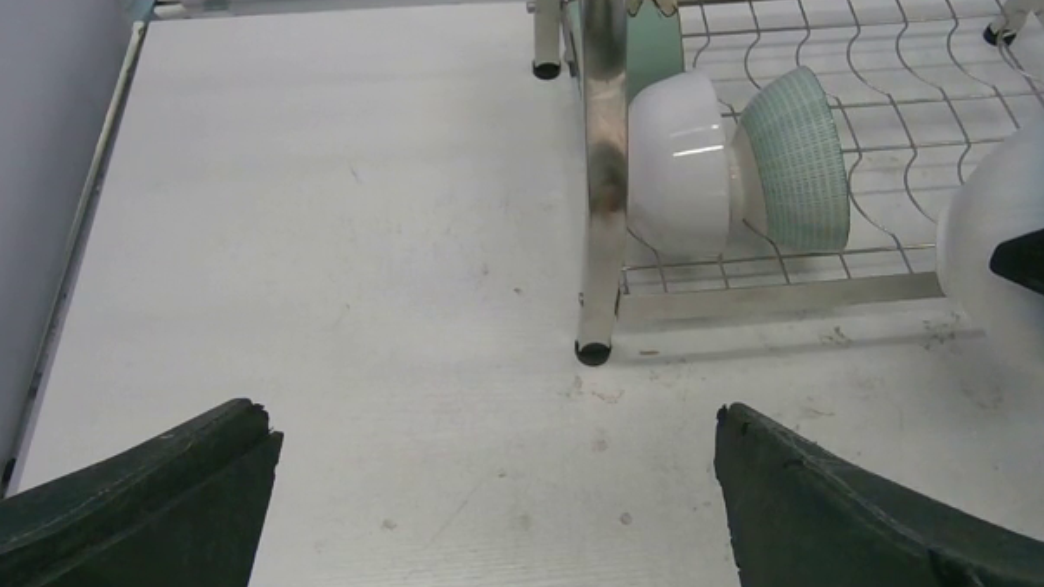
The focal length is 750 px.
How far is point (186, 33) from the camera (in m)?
0.65
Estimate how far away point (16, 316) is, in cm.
52.0
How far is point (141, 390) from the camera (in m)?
0.48
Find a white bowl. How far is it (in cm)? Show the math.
Pixel: (684, 191)
Opposite edges: (684, 73), (684, 257)
Size in pixels = 257 - 73 = 184 px
Actual size ~ 10.1 cm
Distance from the camera = focal length * actual size / size in pixels = 750 * 10.1 / 184 = 41.2 cm
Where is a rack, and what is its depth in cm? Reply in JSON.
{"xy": [904, 25], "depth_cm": 63.4}
